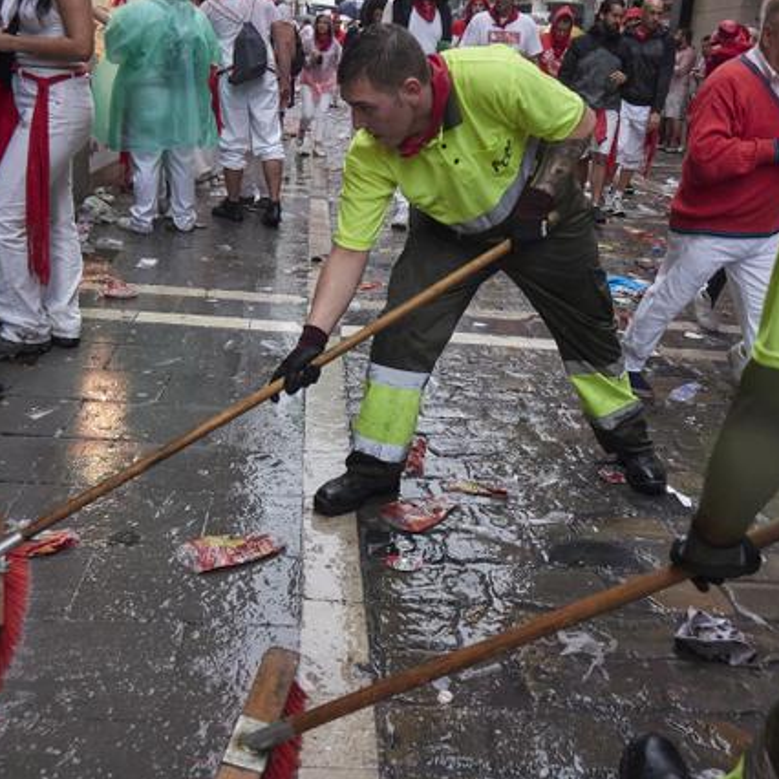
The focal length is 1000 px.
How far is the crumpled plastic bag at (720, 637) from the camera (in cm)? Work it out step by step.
Edges: (676, 627), (758, 654)
Real span ≈ 26.0 cm
Span in the image = √((758 − 676)² + (654 − 627)²) = 86 px
Distance = focal length × real span / span in the image = 1000 × 26.0 / 86 = 302.3 cm
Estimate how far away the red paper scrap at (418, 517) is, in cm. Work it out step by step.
Edges: (380, 516), (447, 518)
Real span ≈ 25.0 cm
Span in the image = √((447 − 380)² + (518 − 516)²) = 67 px
Distance = focal length × real span / span in the image = 1000 × 25.0 / 67 = 373.1 cm
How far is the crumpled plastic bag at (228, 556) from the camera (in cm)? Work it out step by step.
Edges: (187, 560), (283, 545)
Real span ≈ 32.8 cm
Span in the image = √((283 − 187)² + (560 − 545)²) = 97 px
Distance = focal length × real span / span in the image = 1000 × 32.8 / 97 = 338.1 cm
